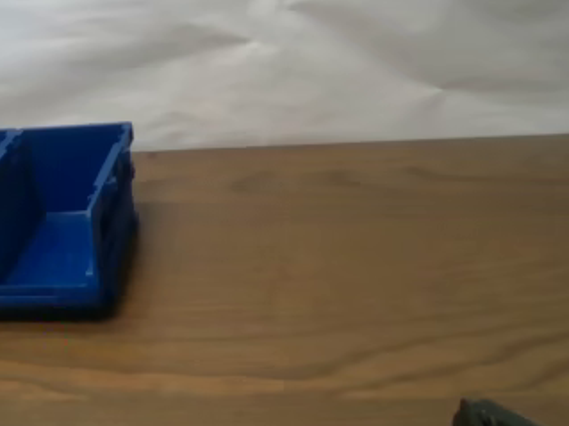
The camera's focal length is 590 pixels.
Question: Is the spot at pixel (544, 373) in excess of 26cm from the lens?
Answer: Yes.

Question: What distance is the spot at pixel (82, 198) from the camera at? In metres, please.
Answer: 0.485m.

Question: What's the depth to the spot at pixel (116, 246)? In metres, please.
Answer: 0.396m.

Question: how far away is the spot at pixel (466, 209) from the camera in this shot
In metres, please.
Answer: 0.506m.

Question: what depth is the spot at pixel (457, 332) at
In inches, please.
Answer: 14.8in.

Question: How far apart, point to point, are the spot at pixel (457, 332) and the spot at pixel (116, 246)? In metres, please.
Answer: 0.226m.

